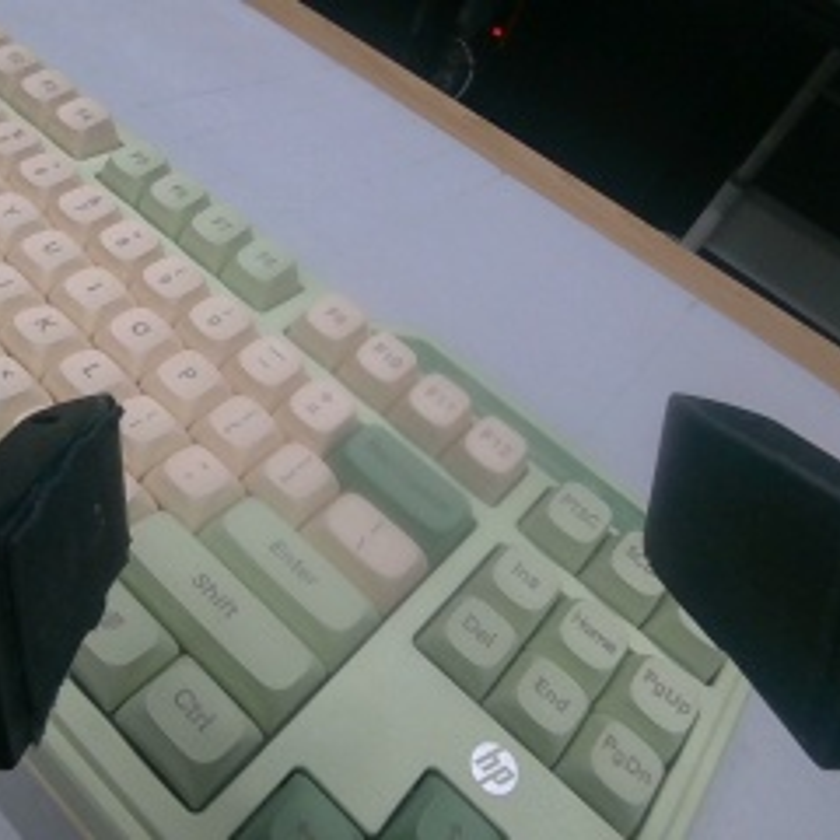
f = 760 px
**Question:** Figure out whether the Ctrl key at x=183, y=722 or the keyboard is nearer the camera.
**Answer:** That's the Ctrl key.

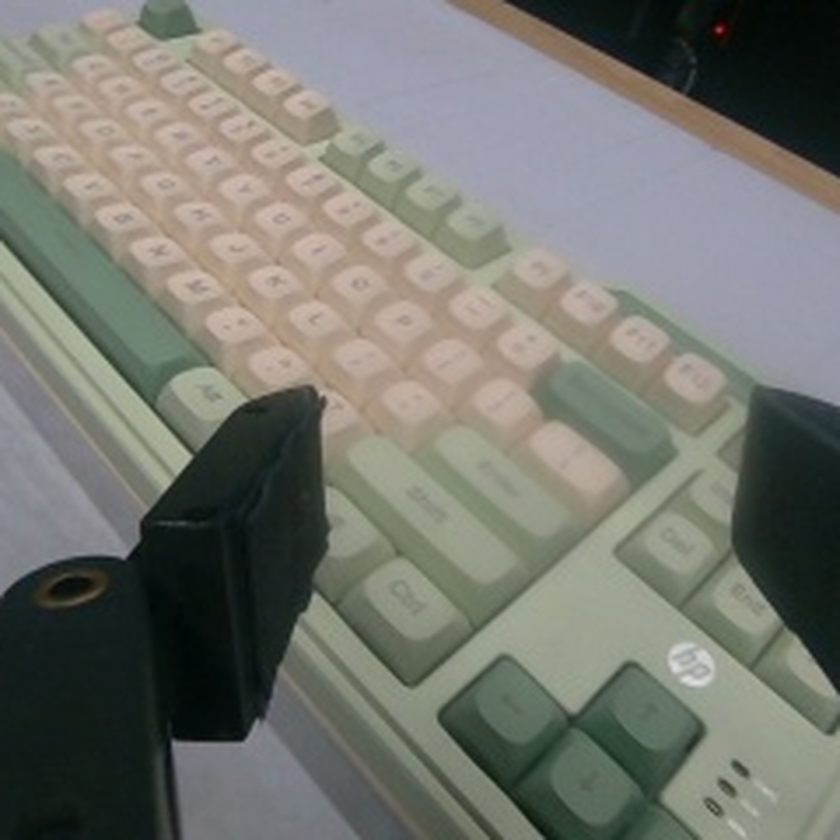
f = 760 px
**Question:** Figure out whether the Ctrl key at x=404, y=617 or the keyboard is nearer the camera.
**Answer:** That's the Ctrl key.

